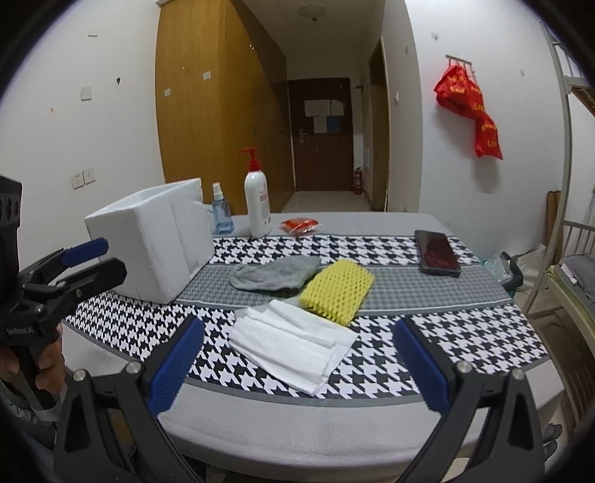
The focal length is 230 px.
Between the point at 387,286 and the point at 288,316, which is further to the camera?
the point at 387,286

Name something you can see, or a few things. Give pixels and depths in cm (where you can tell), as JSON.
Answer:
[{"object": "grey sock", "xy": [275, 275], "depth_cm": 35.0}, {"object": "yellow foam net", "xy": [338, 291]}, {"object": "folded white cloth", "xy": [293, 346], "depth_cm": 22.2}]

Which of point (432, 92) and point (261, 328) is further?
point (432, 92)

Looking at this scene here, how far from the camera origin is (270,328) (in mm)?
243

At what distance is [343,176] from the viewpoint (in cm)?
378.8

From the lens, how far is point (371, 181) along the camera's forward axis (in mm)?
2842

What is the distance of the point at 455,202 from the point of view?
3.964 ft

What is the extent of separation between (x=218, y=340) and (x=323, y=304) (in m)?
0.137

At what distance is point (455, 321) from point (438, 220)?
1.308 meters

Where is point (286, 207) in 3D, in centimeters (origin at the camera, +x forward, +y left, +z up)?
(320.4, 15.9, 64.1)

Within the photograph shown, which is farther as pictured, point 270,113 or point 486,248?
point 270,113

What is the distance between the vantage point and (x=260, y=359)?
8.65 inches

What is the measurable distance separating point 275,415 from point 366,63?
11.264ft

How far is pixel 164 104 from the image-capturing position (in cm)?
123.7

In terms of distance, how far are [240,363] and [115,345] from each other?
0.200 metres

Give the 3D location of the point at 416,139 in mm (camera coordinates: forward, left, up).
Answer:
(1178, -755, 722)

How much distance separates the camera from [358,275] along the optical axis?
322mm

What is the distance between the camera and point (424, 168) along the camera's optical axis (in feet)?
3.794
